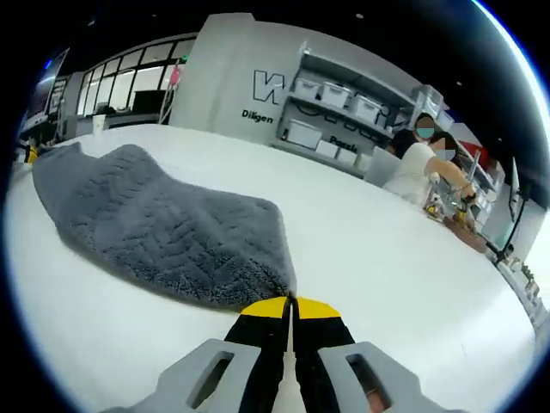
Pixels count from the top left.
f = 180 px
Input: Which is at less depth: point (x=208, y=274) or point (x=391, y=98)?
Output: point (x=208, y=274)
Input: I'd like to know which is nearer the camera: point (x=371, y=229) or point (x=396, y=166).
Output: point (x=371, y=229)
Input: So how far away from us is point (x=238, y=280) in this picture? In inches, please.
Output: 4.9
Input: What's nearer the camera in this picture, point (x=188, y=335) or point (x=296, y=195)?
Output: point (x=188, y=335)
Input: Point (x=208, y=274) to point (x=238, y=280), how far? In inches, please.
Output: 0.9
